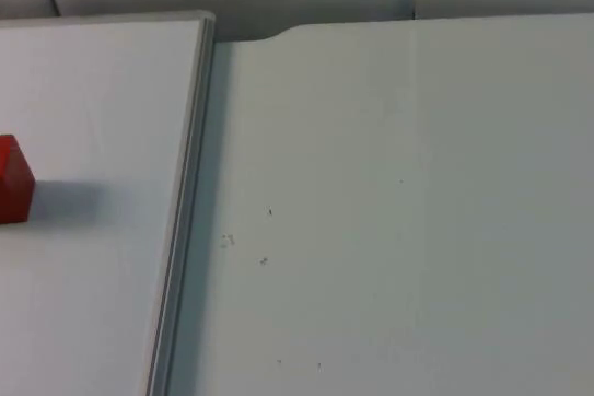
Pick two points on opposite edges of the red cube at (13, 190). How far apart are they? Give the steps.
Physical size ≈ 6.7 cm
Opposite edges: (13, 136), (13, 222)
Size in the image = 222 - 136 = 86 px
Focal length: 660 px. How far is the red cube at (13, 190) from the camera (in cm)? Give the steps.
Depth = focal length * physical size / size in the image = 660 * 6.7 / 86 = 51.4 cm
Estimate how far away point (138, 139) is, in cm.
59.3
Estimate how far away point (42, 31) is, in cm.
71.3
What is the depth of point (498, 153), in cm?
57.1
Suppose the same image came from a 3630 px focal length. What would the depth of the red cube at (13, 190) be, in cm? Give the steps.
Depth = focal length * physical size / size in the image = 3630 * 6.7 / 86 = 282.8 cm
